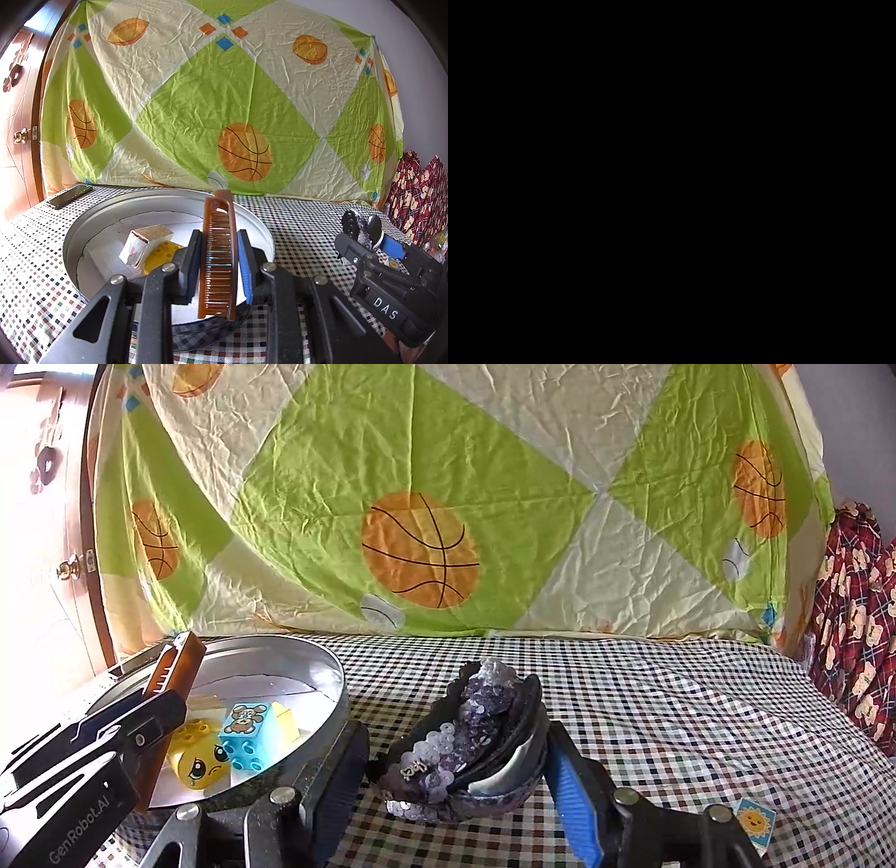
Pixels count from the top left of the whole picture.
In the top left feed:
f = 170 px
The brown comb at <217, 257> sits 10.7 cm from the camera.
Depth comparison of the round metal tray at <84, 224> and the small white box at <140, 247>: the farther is the round metal tray.
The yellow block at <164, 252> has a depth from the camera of 18.5 cm.
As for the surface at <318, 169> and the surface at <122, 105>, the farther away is the surface at <318, 169>.
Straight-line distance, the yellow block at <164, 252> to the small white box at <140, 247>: 3.2 cm.
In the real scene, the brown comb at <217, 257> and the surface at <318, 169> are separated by 49.9 cm, point to point.
